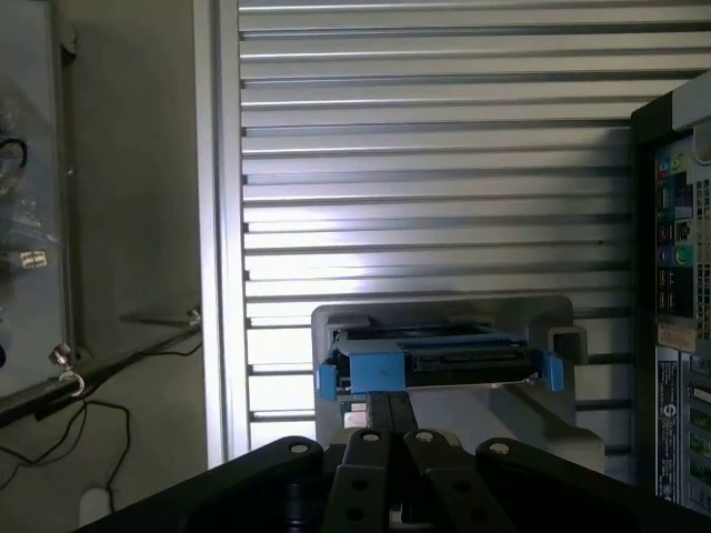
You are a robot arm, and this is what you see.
How far is the slatted table located at (444, 166) away from the disk located at (428, 362) in cm? Just the number.

20.5

Measure how far the spot at pixel (178, 73) and the spot at pixel (427, 327) are from each other. Give it in cm. Just the number.

116.5

Range to the slatted table located at (444, 166) in cm? Just the number.

36.3

Is the disk located at (428, 362) less than 30 cm from the camera?

yes

Ranking the spot at pixel (622, 396) and the spot at pixel (178, 73) by distance from the camera, which comes out farther?

spot at pixel (178, 73)

